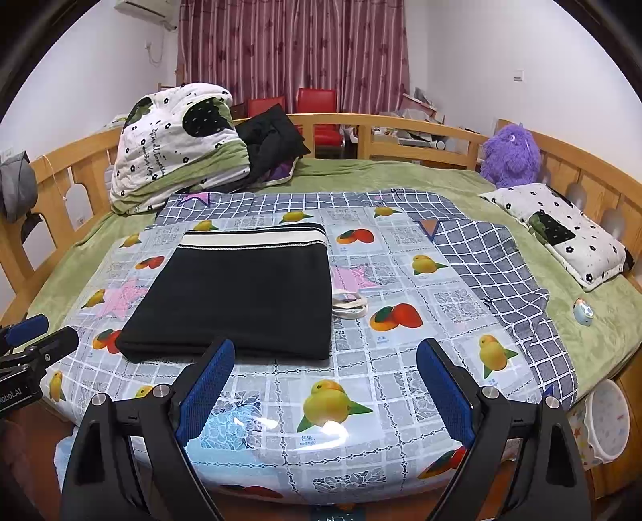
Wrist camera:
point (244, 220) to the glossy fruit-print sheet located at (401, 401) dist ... 540 millimeters
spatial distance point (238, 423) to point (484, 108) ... 1988 millimeters
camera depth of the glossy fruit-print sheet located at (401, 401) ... 255 millimeters
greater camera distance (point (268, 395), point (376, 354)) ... point (376, 354)
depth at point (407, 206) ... 705 millimeters
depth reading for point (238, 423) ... 229 millimeters
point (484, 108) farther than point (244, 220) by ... 549 millimeters
